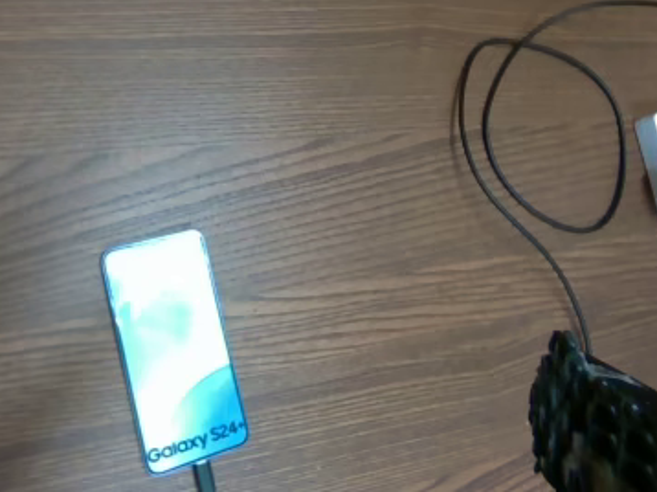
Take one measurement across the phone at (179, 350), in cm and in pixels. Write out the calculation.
Real size ≈ 7.3 cm
Edges: (124, 363), (224, 340)
Size in the image = sqrt((224 - 124)^2 + (363 - 340)^2) = 103 px
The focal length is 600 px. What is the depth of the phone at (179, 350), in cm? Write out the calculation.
Distance from the camera = focal length * real size / size in the image = 600 * 7.3 / 103 = 42.5 cm
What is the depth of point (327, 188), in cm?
49.9
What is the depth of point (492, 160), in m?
0.557
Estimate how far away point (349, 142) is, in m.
0.515
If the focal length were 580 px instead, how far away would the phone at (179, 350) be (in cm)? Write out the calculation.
Distance from the camera = focal length * real size / size in the image = 580 * 7.3 / 103 = 41.1 cm
